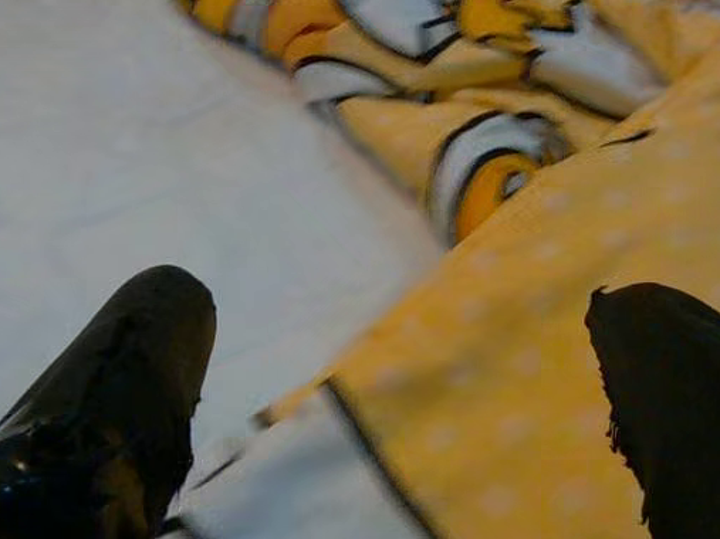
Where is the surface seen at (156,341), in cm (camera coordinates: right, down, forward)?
(-2.8, 1.0, 8.0)

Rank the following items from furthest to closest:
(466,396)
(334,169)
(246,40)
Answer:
(246,40)
(334,169)
(466,396)

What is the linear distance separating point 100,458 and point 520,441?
179 millimetres

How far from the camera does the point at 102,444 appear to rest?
0.06 m

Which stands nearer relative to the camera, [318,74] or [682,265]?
[682,265]

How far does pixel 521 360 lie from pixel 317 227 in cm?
14.5

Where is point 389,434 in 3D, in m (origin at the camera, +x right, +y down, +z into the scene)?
(0.011, 0.062, 0.220)

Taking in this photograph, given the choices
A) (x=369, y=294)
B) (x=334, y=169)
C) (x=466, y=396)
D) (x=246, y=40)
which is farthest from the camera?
(x=246, y=40)

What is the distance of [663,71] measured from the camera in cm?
36.6

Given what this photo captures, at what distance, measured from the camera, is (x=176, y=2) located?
0.53 meters

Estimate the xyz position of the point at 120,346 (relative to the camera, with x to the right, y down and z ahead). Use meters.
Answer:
(-0.031, 0.010, 0.074)

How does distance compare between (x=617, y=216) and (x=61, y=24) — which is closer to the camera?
(x=617, y=216)

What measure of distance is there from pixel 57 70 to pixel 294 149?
21.0 cm

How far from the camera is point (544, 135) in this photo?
32.8 centimetres

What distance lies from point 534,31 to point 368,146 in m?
0.15

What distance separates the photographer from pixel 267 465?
21.9cm

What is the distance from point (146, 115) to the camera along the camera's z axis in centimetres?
39.6

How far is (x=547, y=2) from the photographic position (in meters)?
0.41

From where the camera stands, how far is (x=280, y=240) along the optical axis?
1.035 feet

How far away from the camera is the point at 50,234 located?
0.31m

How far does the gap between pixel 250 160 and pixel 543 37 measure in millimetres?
210

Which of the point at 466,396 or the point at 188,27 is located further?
the point at 188,27

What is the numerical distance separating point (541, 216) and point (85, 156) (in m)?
0.28
